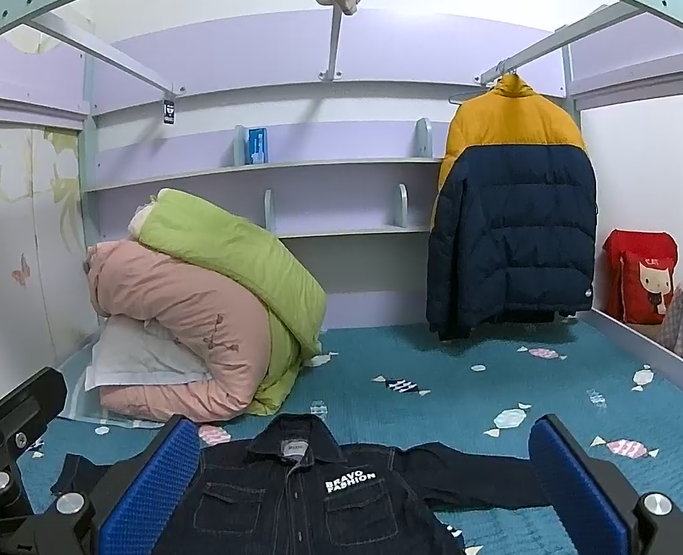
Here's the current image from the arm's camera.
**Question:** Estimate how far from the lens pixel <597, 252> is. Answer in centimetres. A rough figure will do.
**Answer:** ~156 centimetres

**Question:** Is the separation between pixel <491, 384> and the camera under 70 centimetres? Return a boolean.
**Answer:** False

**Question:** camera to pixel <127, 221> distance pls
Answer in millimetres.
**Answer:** ~1465 millimetres

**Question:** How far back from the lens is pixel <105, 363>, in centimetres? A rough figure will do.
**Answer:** ~93 centimetres

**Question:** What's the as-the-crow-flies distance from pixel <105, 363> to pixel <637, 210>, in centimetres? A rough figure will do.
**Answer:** ~217 centimetres

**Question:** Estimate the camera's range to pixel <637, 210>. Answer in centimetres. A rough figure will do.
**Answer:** ~154 centimetres

